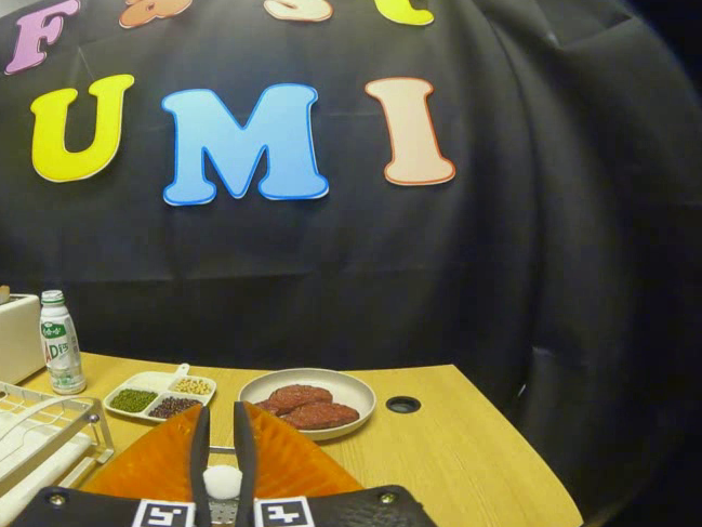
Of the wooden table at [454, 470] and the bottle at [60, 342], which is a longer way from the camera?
The more distant is the bottle.

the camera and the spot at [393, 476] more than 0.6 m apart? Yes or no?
no

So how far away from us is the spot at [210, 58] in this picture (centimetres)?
Maybe 65 cm.

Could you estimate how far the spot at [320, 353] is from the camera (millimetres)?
Roughly 749 mm from the viewpoint.

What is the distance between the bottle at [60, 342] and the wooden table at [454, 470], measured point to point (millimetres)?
589 mm

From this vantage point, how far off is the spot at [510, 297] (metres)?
Around 0.77 m.

